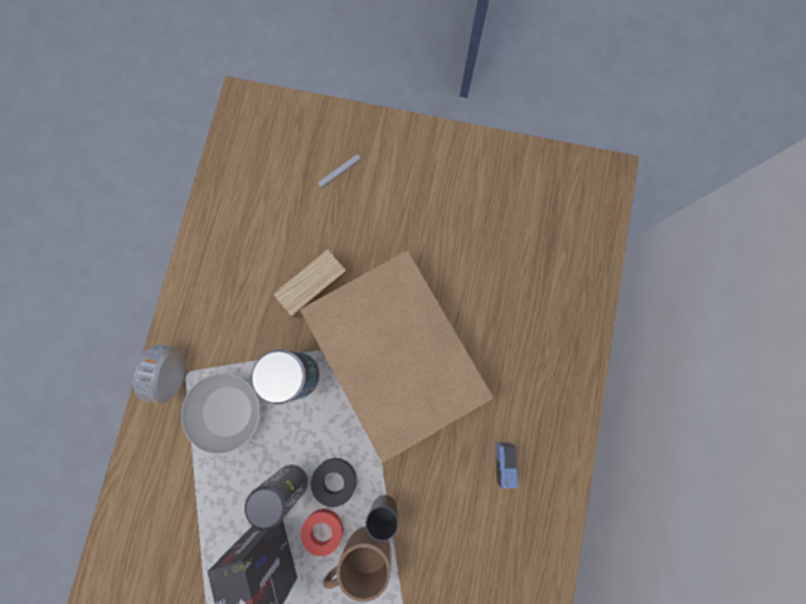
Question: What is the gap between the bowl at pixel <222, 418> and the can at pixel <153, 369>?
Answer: 0.9 inches.

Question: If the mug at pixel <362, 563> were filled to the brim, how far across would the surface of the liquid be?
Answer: 2.5 inches.

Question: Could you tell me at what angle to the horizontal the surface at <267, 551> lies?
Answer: 90 deg.

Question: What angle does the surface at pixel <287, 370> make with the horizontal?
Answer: 0 deg.

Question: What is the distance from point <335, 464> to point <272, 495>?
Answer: 5.1 inches.

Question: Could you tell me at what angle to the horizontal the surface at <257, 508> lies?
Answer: 0 deg.

